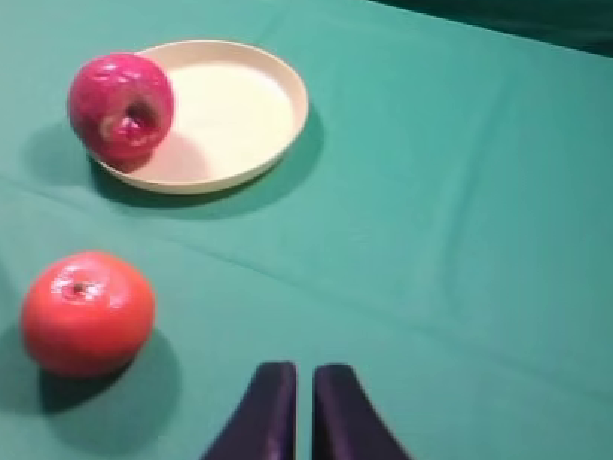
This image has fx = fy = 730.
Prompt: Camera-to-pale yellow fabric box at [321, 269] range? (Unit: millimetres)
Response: can't see any pale yellow fabric box

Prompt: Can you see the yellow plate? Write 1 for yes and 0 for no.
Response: 1

